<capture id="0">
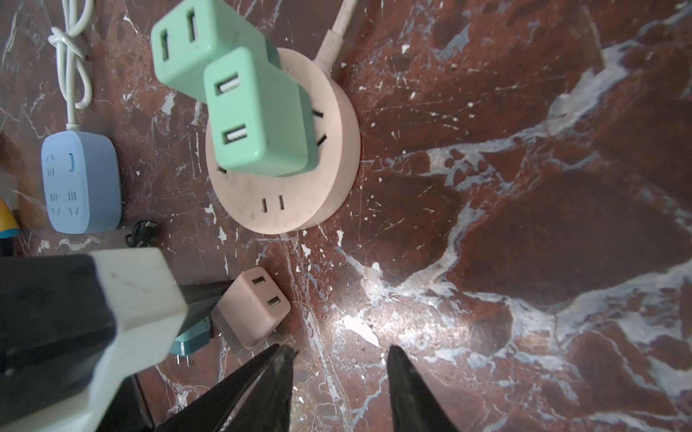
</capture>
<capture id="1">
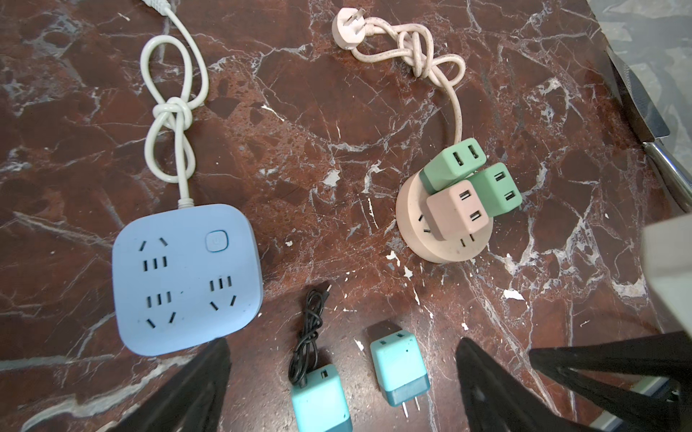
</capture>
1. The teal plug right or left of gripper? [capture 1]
Right
